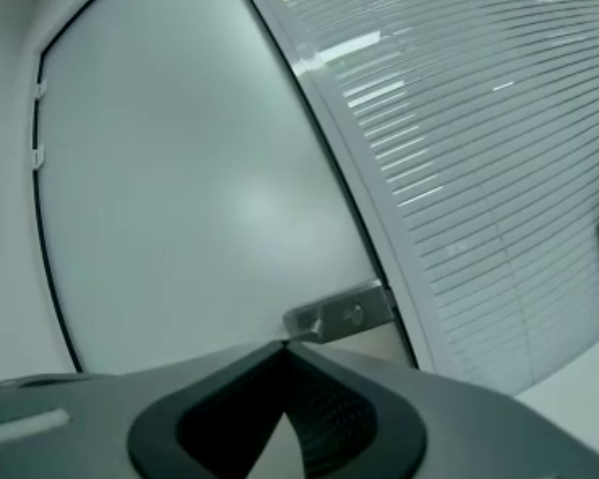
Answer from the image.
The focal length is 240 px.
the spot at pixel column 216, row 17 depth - 40.9 cm.
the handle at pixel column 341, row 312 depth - 38.1 cm.
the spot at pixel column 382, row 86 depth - 35.7 cm.
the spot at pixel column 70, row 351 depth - 51.4 cm.
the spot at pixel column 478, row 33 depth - 31.2 cm.
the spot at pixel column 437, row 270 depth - 35.7 cm.
